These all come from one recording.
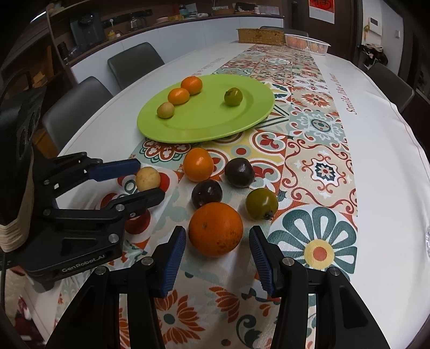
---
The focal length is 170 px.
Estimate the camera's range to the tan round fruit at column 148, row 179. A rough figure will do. 6 inches
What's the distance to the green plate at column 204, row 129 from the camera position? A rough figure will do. 8 inches
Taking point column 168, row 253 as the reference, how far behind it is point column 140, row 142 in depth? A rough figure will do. 6 inches
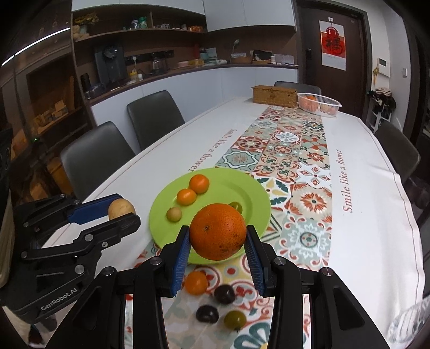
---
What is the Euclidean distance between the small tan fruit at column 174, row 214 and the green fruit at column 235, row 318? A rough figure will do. 8 inches
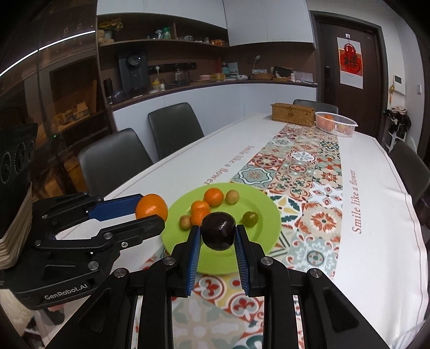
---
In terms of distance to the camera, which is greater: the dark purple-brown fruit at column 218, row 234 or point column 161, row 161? Point column 161, row 161
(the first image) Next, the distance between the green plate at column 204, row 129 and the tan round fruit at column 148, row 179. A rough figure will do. 4 inches
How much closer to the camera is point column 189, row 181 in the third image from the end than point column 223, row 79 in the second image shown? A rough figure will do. 61 inches
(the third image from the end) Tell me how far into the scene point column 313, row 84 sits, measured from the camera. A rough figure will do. 11 inches
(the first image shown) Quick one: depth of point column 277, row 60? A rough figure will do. 16 inches
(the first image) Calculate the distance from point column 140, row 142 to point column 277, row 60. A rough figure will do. 20 inches
